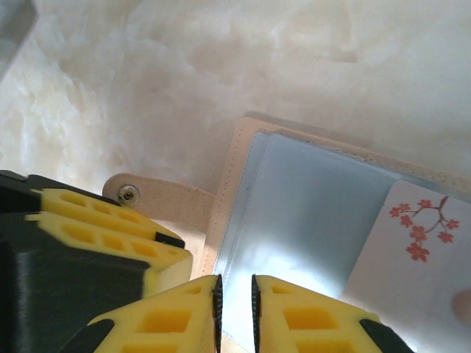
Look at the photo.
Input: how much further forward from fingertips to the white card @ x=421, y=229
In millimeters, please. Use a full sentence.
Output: In the gripper's forward direction, the gap from the tips to the white card @ x=421, y=229 measures 11 millimeters.
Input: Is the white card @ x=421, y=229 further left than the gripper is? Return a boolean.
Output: False
